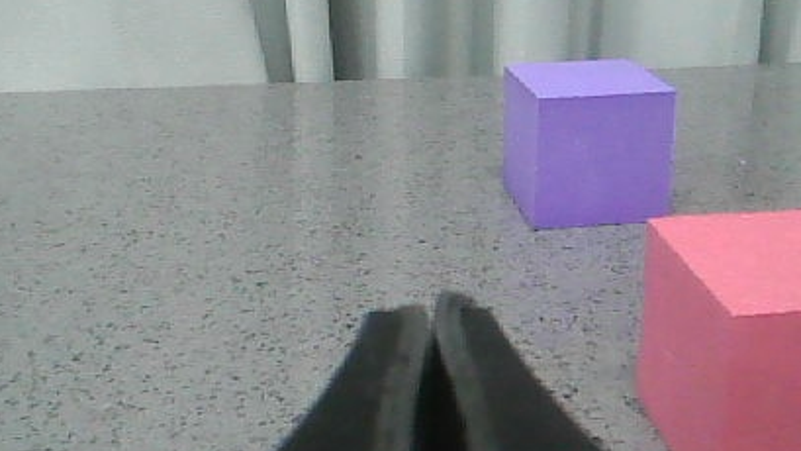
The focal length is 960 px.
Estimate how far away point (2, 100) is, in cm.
61.7
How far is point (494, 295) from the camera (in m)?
0.36
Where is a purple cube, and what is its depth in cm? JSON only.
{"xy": [588, 124], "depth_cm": 40.2}
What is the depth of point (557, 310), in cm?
34.5
